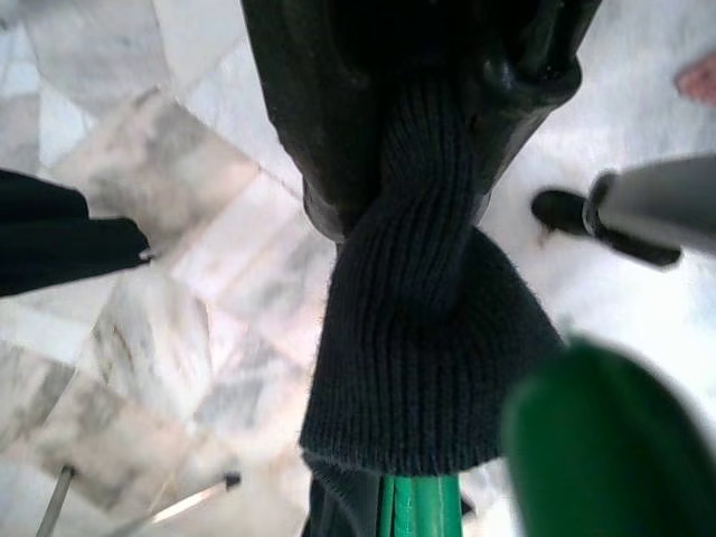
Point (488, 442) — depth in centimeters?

6 cm

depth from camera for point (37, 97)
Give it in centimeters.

92 cm

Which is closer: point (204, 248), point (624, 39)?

point (624, 39)

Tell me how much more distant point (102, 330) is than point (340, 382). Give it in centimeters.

89 cm

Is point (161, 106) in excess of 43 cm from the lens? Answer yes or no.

yes

